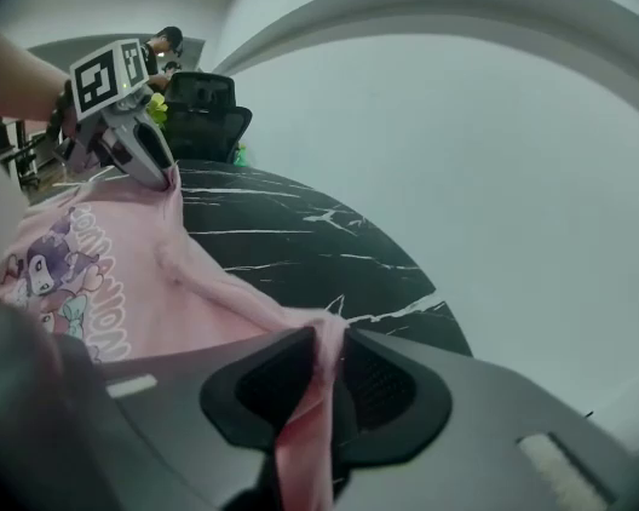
Q1. distance from camera to the point at x=398, y=158? In centimeters, please.
A1. ~50.8 centimetres

Q2. What's the depth of the point at x=439, y=114 in this frame? In centimeters, please.
A2. ~37.0 centimetres

Q3. Tell me the distance from the camera to the point at x=466, y=119. In centimeters, please.
A3. ~32.3 centimetres

Q4. How far is the point at x=205, y=131 from where the picture was taken? In centimeters, please.
A4. ~70.9 centimetres

Q5. Assess if the point at x=435, y=397 is at a larger distance from the camera than the point at x=459, y=216. (Y/N)
A5. N

Q6. How far away does the point at x=200, y=170 sit from the point where this was shot? In centimeters, please.
A6. ~37.3 centimetres

